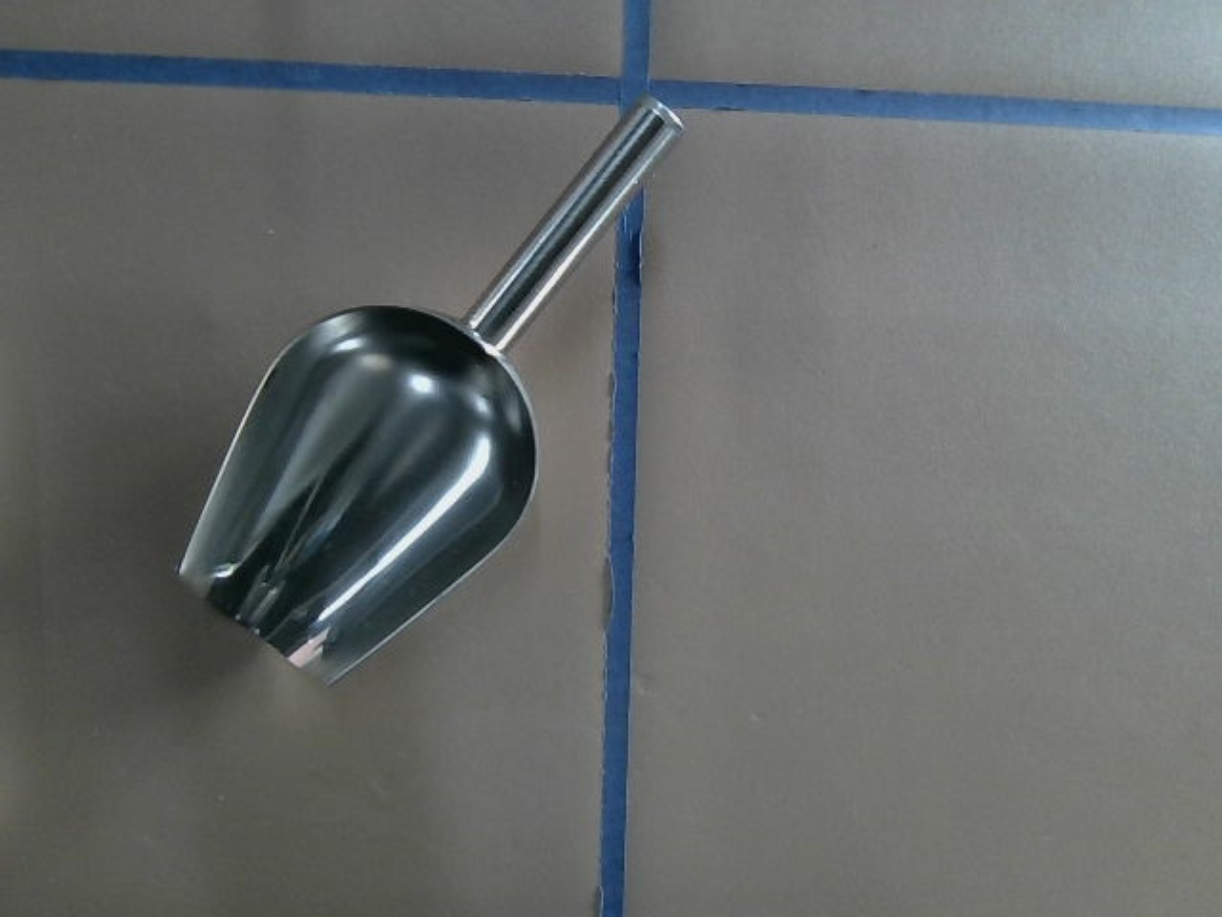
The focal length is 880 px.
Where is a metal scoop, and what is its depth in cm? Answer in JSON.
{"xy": [375, 476], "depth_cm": 31.0}
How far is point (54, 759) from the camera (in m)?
0.340
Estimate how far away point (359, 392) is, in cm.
30.5
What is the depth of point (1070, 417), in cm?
35.5
